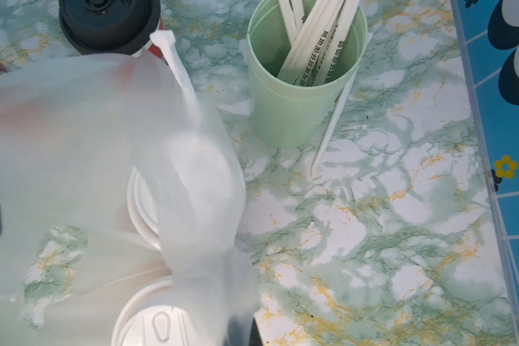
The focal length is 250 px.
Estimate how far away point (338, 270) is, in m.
0.34
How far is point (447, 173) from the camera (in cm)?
35.5
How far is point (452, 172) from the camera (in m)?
0.35
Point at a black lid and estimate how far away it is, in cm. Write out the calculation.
Position in the image: (109, 2)
Endpoints: (59, 11), (160, 11)
Size in pixels = 160 - 59 = 101 px
Real size: about 8.4 cm
Depth = focal length * real size / size in pixels = 250 * 8.4 / 101 = 20.8 cm
